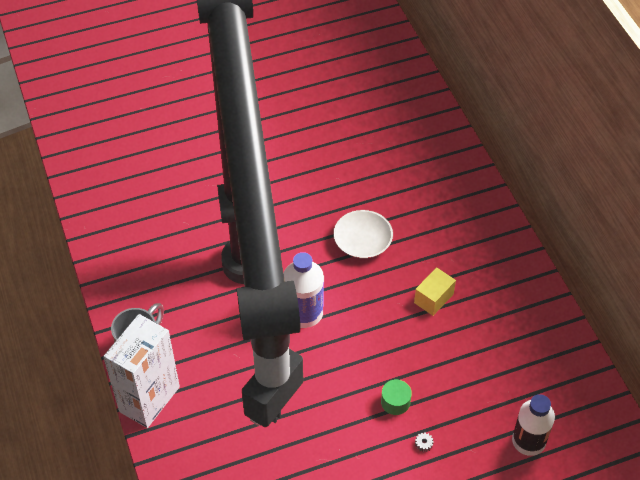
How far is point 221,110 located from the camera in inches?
57.05

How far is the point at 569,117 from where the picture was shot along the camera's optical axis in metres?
1.918

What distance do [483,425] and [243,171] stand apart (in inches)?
25.83

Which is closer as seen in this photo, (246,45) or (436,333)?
(246,45)

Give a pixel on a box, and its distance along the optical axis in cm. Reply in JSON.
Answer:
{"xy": [142, 370], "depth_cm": 171.3}

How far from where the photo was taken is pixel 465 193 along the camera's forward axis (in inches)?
82.82

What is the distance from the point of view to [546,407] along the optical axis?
5.630 ft

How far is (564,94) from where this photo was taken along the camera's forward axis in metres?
1.911

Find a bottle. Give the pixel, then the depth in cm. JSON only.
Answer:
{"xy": [533, 425], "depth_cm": 173.1}

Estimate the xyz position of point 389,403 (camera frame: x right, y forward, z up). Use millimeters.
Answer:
(108, 1819, -253)

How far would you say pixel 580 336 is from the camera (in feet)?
6.320

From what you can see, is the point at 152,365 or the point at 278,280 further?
the point at 152,365

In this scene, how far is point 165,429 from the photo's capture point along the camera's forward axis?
182.7cm

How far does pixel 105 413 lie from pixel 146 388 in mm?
893

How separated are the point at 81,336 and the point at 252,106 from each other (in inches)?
55.99

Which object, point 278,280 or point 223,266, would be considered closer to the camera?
point 278,280

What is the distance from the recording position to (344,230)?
204.3 centimetres

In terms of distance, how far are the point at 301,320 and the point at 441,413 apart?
272 millimetres

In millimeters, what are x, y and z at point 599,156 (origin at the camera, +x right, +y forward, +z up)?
(441, 1855, 132)
